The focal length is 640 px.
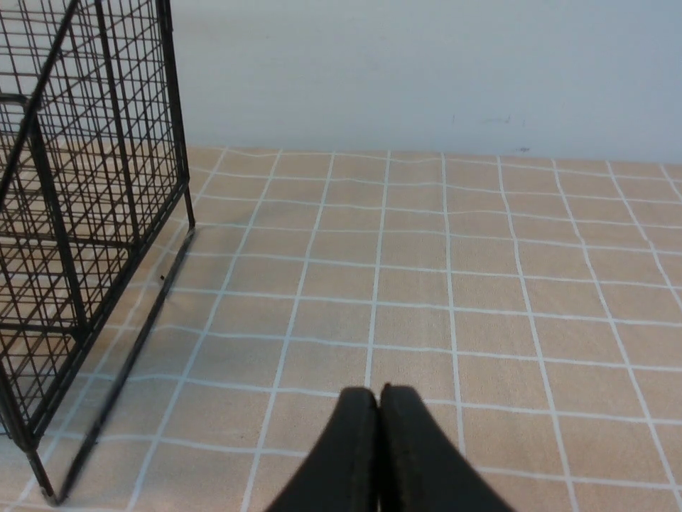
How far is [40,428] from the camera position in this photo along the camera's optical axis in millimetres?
273

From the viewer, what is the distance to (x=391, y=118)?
0.608 metres

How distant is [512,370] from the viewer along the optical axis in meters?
0.363

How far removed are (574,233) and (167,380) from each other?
0.315 m

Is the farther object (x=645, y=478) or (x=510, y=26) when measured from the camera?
(x=510, y=26)

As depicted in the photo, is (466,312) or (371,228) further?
(371,228)

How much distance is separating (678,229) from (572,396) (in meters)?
0.221

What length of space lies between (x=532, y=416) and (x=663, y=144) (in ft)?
1.251

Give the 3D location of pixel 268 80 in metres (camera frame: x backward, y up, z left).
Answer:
(-0.597, 0.161, 0.067)

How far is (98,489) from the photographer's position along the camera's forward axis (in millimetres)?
297

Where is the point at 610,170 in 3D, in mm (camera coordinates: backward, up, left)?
(-580, 77, -244)

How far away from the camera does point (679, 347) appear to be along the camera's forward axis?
1.244 ft

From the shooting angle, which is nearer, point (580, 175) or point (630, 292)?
point (630, 292)

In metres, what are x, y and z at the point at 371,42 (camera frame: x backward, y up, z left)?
(-0.570, 0.187, -0.027)

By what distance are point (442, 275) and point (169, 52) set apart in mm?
227

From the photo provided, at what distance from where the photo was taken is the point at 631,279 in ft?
1.439

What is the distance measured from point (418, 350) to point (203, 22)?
0.363 metres

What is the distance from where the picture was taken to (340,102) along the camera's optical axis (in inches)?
23.77

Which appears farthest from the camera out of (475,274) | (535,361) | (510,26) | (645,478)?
(510,26)

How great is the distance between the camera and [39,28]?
20.98 inches

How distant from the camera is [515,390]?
350 mm

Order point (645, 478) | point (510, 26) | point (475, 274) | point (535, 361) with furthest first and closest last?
point (510, 26) > point (475, 274) > point (535, 361) > point (645, 478)

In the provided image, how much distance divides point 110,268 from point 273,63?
0.891 feet
